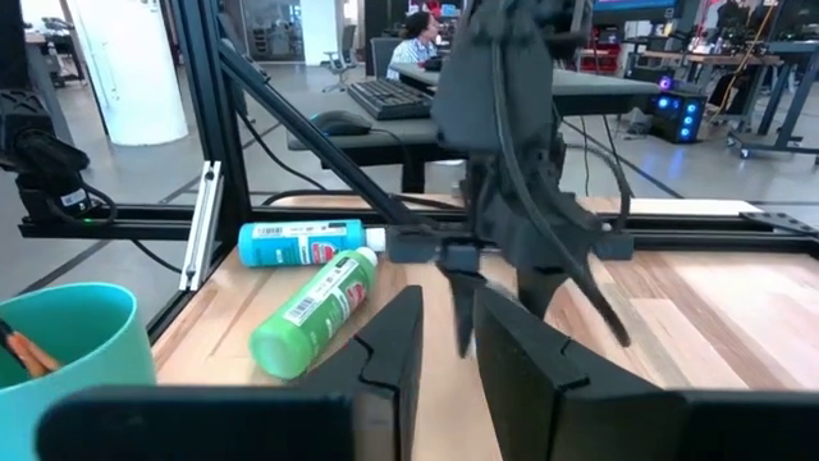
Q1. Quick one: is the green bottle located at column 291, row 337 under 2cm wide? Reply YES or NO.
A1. NO

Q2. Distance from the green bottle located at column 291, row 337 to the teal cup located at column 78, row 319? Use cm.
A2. 13.1cm

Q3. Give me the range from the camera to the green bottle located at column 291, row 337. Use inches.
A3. 12.2in

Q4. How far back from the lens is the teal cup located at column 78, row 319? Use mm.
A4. 218mm

